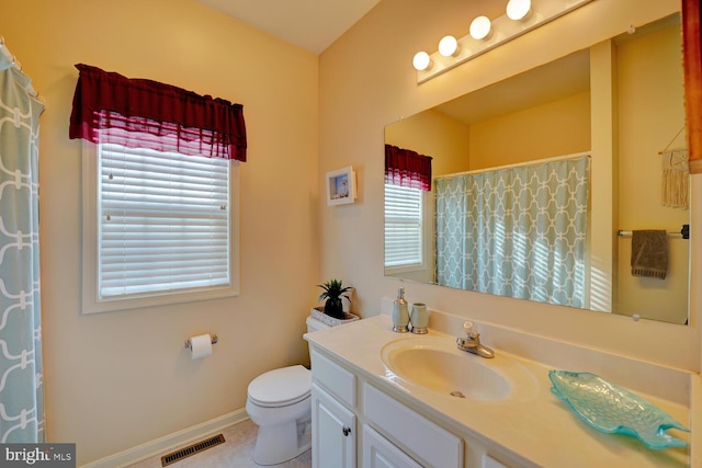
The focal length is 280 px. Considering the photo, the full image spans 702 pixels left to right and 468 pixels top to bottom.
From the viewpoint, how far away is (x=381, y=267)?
171cm

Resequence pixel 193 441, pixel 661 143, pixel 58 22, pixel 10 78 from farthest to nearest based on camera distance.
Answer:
pixel 193 441 > pixel 58 22 > pixel 10 78 > pixel 661 143

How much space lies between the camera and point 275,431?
1.59m

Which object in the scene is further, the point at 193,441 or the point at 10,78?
the point at 193,441

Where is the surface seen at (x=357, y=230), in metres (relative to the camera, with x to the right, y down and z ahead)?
(0.04, -0.02, 1.87)

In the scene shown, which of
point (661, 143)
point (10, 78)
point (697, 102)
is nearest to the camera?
point (697, 102)

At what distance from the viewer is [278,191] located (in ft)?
6.78

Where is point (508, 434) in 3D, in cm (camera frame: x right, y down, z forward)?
(37, 48, 67)

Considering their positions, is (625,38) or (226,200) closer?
(625,38)

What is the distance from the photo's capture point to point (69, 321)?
141cm

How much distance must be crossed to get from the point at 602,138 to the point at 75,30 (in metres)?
2.38

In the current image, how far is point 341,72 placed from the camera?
2.01 m

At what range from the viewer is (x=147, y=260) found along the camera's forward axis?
161 cm

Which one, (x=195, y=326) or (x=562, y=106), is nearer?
(x=562, y=106)

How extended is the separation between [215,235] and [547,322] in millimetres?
1826

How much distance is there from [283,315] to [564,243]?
5.85 ft

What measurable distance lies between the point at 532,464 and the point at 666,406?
0.53 meters

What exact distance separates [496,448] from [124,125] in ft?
6.80

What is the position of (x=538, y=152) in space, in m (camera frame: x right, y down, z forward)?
(0.72, -0.31, 1.08)

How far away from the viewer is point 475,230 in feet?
4.19

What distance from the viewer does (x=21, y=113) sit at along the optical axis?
42.2 inches

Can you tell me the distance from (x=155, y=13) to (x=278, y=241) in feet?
5.00

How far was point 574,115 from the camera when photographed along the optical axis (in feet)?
3.23
